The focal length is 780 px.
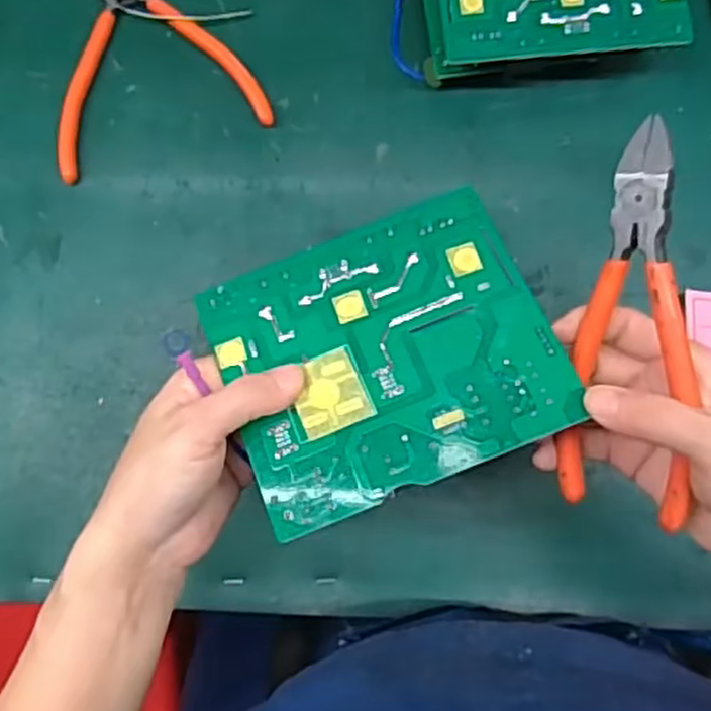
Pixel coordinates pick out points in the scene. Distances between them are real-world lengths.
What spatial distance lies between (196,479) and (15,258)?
0.231 metres

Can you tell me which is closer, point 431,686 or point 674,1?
point 431,686

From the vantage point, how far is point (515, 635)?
0.298 meters

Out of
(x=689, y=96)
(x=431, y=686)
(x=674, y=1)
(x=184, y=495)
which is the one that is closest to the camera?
(x=431, y=686)

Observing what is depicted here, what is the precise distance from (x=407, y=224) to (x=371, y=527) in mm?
183

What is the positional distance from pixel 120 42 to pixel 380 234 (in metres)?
0.235

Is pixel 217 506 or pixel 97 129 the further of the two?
pixel 97 129

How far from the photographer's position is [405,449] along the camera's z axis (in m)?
0.305

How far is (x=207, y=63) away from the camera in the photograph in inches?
17.98

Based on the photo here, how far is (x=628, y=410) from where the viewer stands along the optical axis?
0.960 ft

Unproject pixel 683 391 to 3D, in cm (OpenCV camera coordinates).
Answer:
(12.2, 1.3, 30.0)

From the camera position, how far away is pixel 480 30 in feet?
1.357

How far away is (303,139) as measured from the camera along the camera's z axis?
18.02 inches

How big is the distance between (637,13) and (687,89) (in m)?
0.068

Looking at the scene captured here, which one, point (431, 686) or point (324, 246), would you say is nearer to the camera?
point (431, 686)

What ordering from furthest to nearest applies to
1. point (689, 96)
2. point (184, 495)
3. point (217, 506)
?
point (689, 96)
point (217, 506)
point (184, 495)

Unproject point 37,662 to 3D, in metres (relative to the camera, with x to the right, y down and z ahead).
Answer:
(-0.120, 0.115, 0.290)

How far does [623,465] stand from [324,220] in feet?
0.707

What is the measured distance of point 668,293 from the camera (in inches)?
11.71

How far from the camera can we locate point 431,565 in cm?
43.7

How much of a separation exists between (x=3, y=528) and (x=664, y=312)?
360 millimetres

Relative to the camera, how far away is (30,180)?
0.448 m

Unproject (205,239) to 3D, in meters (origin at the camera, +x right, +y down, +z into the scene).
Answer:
(-0.090, -0.069, 0.453)
